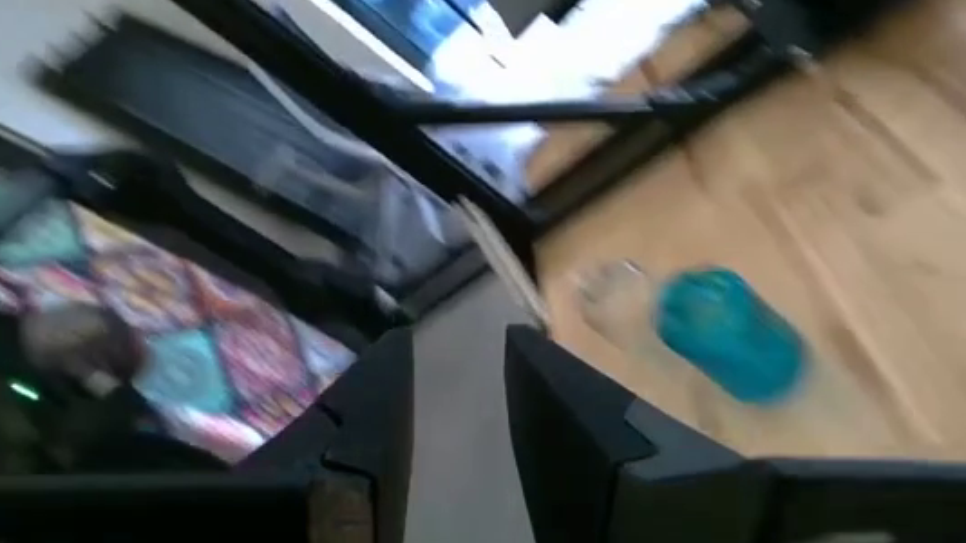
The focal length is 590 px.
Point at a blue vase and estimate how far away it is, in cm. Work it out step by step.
Location: (715, 323)
Opposite edges: (703, 370), (759, 295)
Span in the image = √((759 − 703)² + (370 − 295)²) = 94 px
Physical span ≈ 5.9 cm
Depth = focal length × physical span / span in the image = 590 × 5.9 / 94 = 37.0 cm
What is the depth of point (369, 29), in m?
3.352
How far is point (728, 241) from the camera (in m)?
0.481
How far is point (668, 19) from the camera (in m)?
0.700
